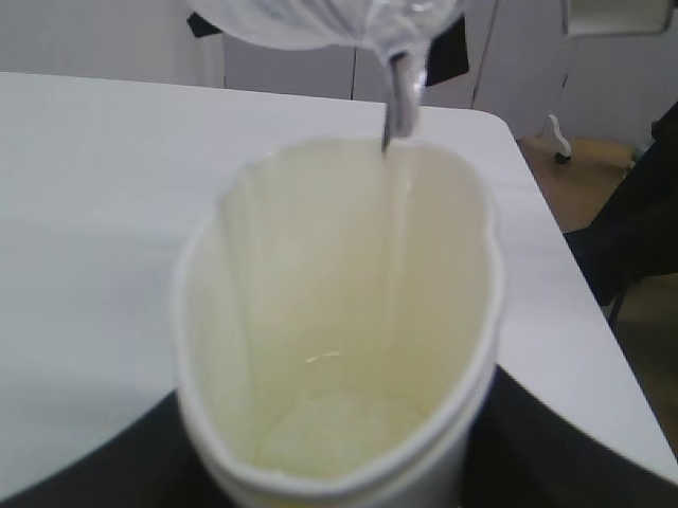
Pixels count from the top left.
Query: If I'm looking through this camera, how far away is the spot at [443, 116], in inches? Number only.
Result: 18
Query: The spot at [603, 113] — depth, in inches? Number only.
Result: 68
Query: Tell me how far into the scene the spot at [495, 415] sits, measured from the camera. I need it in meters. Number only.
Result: 0.08
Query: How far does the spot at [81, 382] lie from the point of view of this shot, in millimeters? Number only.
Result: 221
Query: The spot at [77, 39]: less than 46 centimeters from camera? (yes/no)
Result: no
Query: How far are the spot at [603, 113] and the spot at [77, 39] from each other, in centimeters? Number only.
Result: 157
